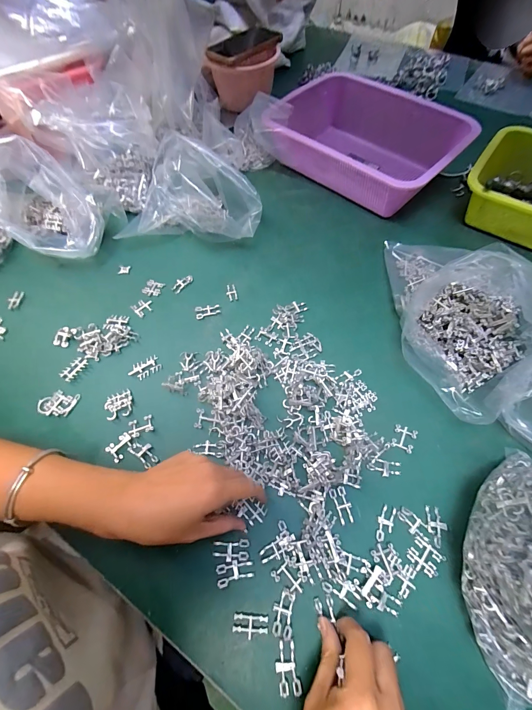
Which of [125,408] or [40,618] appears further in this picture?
[125,408]

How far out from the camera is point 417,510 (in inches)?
11.88

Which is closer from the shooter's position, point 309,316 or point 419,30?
point 309,316

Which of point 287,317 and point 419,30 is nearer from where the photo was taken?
point 287,317

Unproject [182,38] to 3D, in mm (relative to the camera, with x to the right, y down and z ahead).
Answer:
(-159, -606, 588)

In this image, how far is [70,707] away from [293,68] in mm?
1078

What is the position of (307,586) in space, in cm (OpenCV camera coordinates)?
(3.7, 20.7, 27.4)

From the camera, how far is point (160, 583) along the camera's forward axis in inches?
10.97

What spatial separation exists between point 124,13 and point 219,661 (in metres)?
1.017

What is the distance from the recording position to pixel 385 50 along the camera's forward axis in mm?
692

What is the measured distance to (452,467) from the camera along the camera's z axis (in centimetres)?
32.2

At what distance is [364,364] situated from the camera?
1.238 ft

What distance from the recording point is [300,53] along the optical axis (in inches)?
28.94

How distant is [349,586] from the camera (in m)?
0.272

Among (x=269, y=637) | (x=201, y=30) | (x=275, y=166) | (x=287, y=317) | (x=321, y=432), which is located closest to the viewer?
(x=269, y=637)

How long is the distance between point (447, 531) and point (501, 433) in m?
0.126

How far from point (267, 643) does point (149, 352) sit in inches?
12.67

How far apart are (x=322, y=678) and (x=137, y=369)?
33.5 cm

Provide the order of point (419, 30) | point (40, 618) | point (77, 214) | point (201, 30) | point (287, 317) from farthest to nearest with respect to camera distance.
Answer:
1. point (419, 30)
2. point (201, 30)
3. point (77, 214)
4. point (287, 317)
5. point (40, 618)

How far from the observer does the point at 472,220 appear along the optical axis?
46.3 cm

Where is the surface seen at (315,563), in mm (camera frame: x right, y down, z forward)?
(44, 188, 277)

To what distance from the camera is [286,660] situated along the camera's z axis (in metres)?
0.250

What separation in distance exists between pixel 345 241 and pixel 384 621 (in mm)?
454
